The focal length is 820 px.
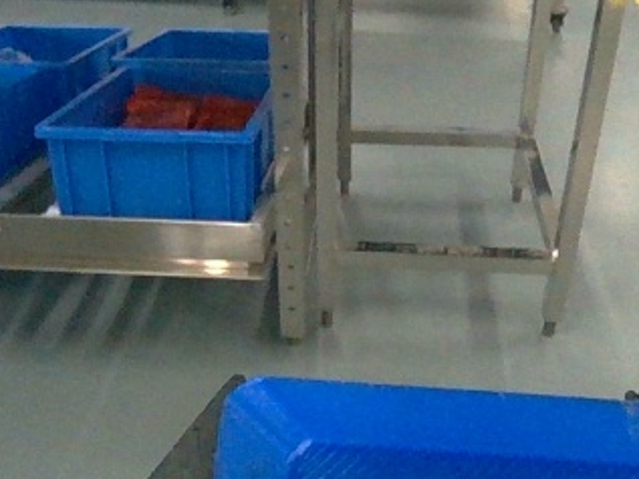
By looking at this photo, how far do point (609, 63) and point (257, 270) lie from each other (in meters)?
0.69

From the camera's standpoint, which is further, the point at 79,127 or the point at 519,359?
the point at 519,359

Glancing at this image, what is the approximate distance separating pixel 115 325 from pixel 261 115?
1.986 ft

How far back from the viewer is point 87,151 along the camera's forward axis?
135.5 centimetres

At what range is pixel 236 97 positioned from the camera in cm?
175.4

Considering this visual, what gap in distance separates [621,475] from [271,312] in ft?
5.62

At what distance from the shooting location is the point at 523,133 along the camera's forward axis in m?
2.07

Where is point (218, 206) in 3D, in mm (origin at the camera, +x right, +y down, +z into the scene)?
(-167, -56, 1381)

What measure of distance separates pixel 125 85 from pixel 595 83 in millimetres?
947

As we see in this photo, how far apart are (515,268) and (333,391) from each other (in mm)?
1582

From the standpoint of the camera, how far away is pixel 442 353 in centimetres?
164.4

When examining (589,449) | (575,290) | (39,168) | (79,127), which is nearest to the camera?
(589,449)

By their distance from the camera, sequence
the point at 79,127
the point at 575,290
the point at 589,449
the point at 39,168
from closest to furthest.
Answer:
the point at 589,449
the point at 79,127
the point at 39,168
the point at 575,290

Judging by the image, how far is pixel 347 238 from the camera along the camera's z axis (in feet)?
6.67

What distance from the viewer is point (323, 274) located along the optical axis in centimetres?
165.5

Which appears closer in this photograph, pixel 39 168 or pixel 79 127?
pixel 79 127

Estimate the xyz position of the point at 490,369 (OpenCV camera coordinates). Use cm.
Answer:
(33.9, 25.8, 159.7)

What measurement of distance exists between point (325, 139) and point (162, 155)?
299 millimetres

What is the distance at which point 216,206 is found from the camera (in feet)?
4.53

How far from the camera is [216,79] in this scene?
1.74m

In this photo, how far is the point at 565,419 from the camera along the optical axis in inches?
2.62

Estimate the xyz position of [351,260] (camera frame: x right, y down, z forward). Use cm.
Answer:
(6.5, 4.2, 162.1)
